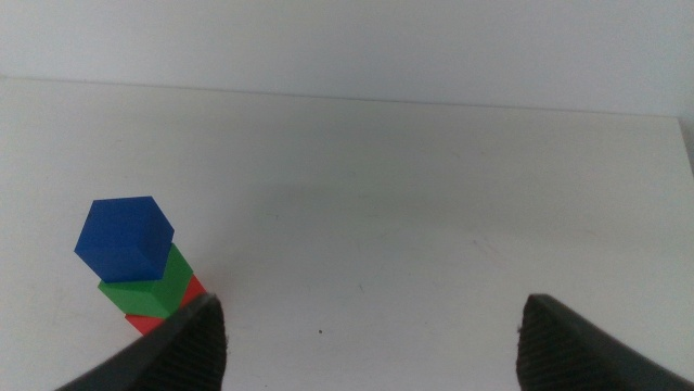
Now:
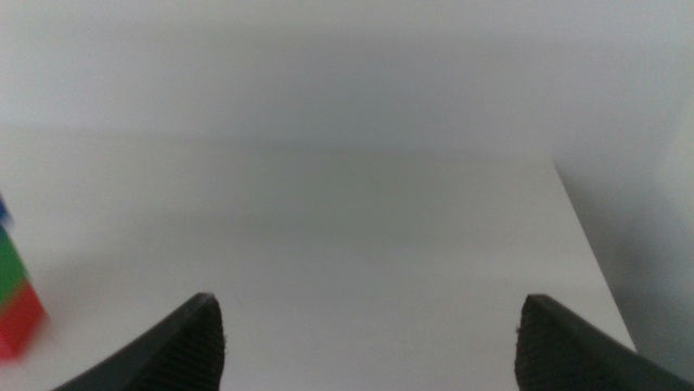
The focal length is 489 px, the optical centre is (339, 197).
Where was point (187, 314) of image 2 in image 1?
on the gripper
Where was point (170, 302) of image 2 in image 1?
[303, 286]
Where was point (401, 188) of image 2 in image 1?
[511, 161]
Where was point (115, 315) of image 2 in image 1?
[259, 297]
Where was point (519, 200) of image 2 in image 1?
[638, 176]
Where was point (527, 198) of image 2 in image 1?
[647, 173]
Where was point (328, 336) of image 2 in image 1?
[441, 327]
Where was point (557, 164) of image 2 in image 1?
[685, 126]
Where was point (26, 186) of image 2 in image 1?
[163, 159]
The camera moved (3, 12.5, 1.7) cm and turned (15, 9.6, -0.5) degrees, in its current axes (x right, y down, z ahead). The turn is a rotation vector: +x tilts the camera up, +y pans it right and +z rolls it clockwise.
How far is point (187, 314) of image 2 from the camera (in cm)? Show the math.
In image 1: it moves with the camera, so can't triangulate
Depth by eye ≈ 10.1 cm
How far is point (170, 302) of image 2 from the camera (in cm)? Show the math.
In image 1: (303, 286)
Lens distortion: small
Corrected for the turn = (303, 286) rotated by (-15, -9.6, 0.5) degrees = (210, 433)
Parallax in y = 433 - 302 = 131 px
Pixels from centre = 433 - 197 = 236 px
Depth = (focal length × move down - pixels from centre × move ahead) / parallax = (489 × 12.5 - 236 × 1.7) / 131 = (6112.5 - 401.2) / 131 = 5711.3 / 131 = 43.6 cm
